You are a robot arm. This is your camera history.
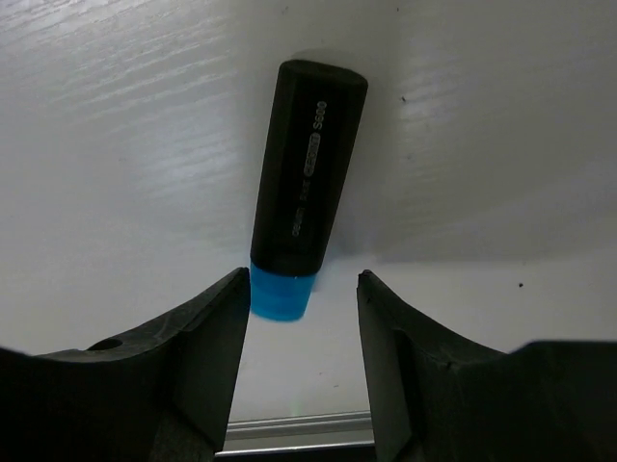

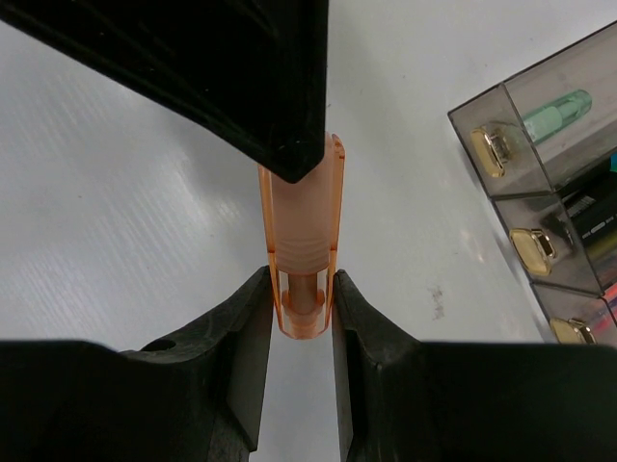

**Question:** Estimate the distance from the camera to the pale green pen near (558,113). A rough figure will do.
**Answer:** 30 centimetres, roughly.

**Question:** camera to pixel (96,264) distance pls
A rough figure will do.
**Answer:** Close to 25 centimetres.

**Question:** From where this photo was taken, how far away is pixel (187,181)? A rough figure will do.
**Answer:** About 26 centimetres from the camera.

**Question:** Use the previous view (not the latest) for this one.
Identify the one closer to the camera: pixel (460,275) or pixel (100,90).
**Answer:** The nearer one is pixel (100,90).

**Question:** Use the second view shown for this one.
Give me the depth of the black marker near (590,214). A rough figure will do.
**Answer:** Roughly 30 centimetres.

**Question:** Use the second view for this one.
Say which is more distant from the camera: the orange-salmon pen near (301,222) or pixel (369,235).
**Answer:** I'd go with pixel (369,235).

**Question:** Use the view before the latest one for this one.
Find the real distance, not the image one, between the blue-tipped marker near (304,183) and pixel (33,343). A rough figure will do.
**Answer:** Straight line: 20 centimetres.

